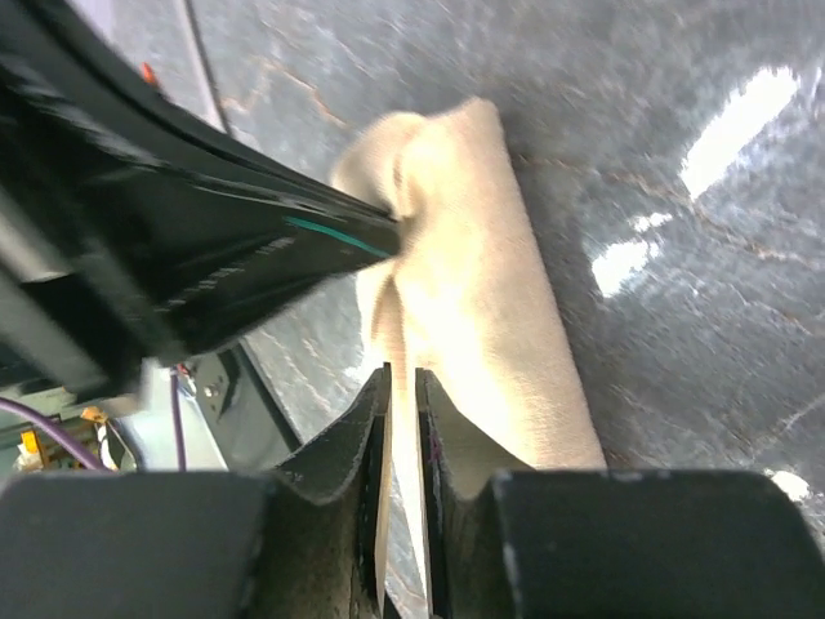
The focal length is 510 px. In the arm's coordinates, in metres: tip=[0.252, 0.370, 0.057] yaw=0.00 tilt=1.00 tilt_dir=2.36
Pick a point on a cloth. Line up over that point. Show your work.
Cloth: at (459, 308)
Going straight down, the gripper lands at: (461, 361)
Offset right in the image ≈ -0.001 m
Offset up in the image ≈ 0.018 m
Image right, in the arm's axes = (cos(yaw), sin(yaw)) = (cos(0.00), sin(0.00)) = (1.000, 0.000)
Image up, in the arm's axes = (-sin(yaw), cos(yaw)) = (0.000, 1.000)
Move = offset right × image right + offset up × image up = -0.001 × (1.000, 0.000) + 0.018 × (0.000, 1.000) = (-0.001, 0.018) m
Goal = tip + move = (0.252, 0.370) + (-0.001, 0.018) = (0.251, 0.388) m
Length of the move = √((-0.001)² + 0.018²) = 0.018 m
Already lined up (within 0.02 m)? 0.018 < 0.02, so yes
